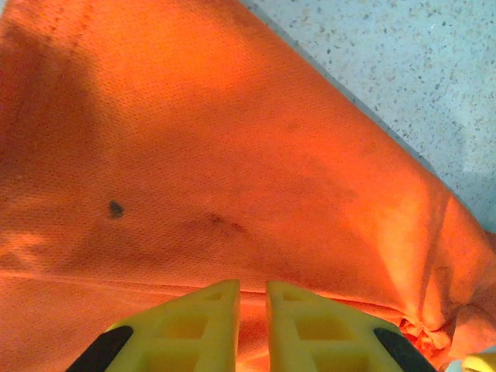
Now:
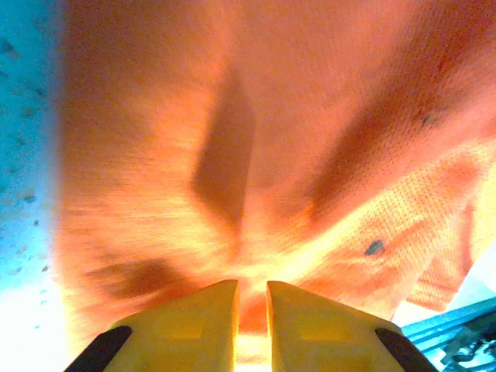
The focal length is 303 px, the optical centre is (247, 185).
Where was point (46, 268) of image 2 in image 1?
out of view
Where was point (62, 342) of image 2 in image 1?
out of view
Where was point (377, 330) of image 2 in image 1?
on the gripper
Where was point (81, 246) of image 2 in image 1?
out of view
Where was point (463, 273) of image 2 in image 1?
out of view
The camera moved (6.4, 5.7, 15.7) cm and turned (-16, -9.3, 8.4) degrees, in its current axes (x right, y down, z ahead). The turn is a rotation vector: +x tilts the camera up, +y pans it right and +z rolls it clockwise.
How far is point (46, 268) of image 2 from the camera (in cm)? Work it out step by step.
In image 1: out of view, so can't triangulate
Depth by eye ~ 7.8 cm
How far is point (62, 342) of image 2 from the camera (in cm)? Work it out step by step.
In image 1: out of view, so can't triangulate
Depth by eye ~ 9.5 cm
